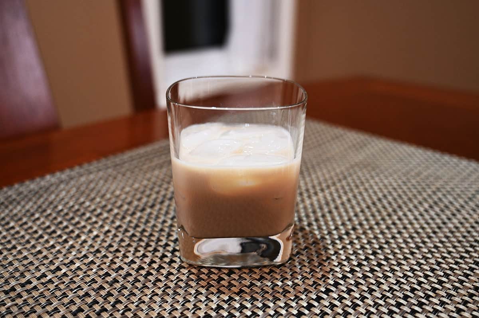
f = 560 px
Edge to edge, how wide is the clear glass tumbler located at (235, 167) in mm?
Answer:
Approx. 71 mm
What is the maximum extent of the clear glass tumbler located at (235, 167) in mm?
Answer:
Approx. 105 mm
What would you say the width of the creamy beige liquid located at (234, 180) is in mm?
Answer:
Approx. 69 mm
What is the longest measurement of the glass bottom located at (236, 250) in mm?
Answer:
Approx. 63 mm
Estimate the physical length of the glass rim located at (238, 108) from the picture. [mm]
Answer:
Approx. 77 mm
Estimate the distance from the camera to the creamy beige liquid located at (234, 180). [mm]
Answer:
Approx. 303 mm
